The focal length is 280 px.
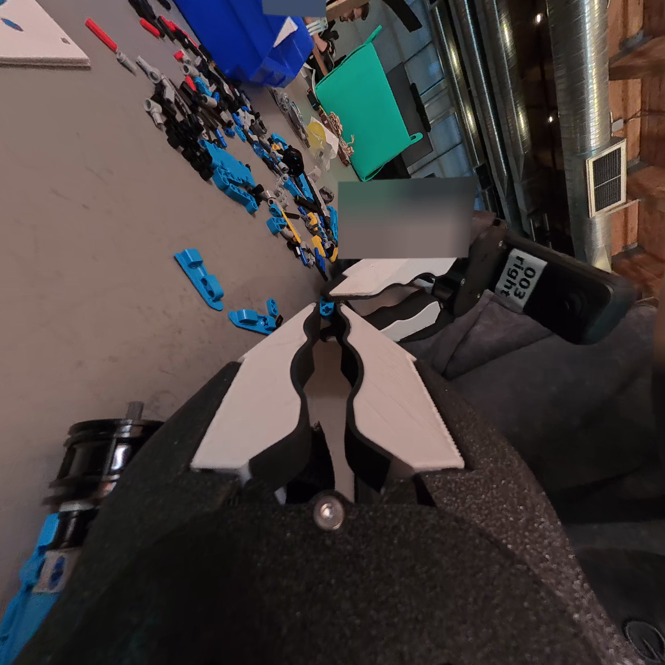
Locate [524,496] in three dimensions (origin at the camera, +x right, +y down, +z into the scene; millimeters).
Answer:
(40, 34, 58)

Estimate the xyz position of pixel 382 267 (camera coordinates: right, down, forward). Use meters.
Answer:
(0.027, -0.035, 0.149)

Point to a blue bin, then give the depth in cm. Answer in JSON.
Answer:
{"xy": [248, 39], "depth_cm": 30.7}

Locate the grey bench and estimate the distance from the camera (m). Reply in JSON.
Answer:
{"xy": [90, 251], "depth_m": 0.121}

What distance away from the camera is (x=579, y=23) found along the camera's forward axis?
2.348 m

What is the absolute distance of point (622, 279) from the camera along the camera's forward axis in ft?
0.528

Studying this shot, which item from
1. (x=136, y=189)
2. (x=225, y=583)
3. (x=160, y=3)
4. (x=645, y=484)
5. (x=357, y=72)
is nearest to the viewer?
(x=225, y=583)

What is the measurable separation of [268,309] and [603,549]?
1.067 feet

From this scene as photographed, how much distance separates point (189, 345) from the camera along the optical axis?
146mm

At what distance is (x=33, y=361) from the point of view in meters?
0.092

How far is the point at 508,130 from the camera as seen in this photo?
14.845 ft

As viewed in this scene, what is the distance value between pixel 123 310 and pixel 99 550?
0.335ft

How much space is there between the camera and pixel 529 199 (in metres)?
4.934

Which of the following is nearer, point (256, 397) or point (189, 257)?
point (256, 397)

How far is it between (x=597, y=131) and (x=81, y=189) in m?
4.308

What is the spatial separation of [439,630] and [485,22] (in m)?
6.180

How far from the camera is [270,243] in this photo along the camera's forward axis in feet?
0.886

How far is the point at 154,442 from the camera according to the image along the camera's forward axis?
0.068 meters

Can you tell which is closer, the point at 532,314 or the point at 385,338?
the point at 385,338
